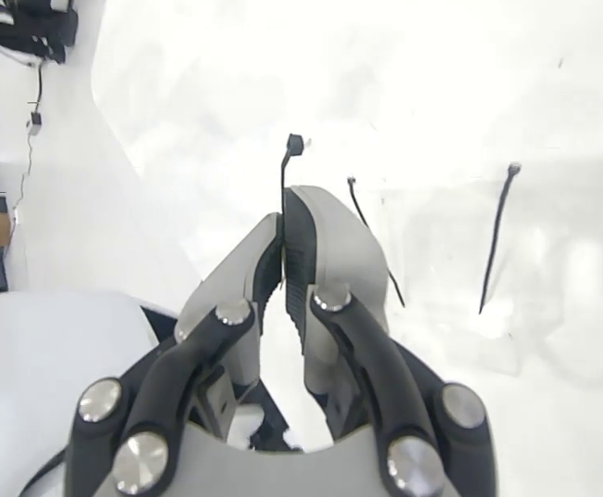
**What depth would a depth sensor at the camera report for pixel (x=233, y=299)?**
About 9 cm

**For the log: distance between pixel (x=307, y=153) and pixel (x=412, y=287)?**
About 13 cm

**the depth at pixel (x=46, y=447)?**
About 33 cm

**Need depth of pixel (x=412, y=287) from the camera.**
About 25 cm

